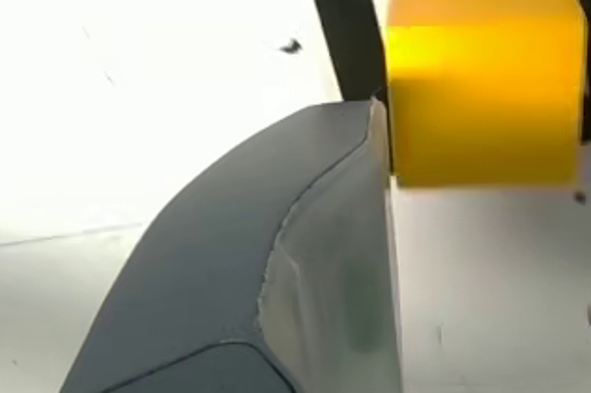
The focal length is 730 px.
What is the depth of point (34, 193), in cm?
27.7
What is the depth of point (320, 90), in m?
0.245
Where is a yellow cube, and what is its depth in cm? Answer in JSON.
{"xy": [483, 40], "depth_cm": 15.2}
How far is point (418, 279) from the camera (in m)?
0.282
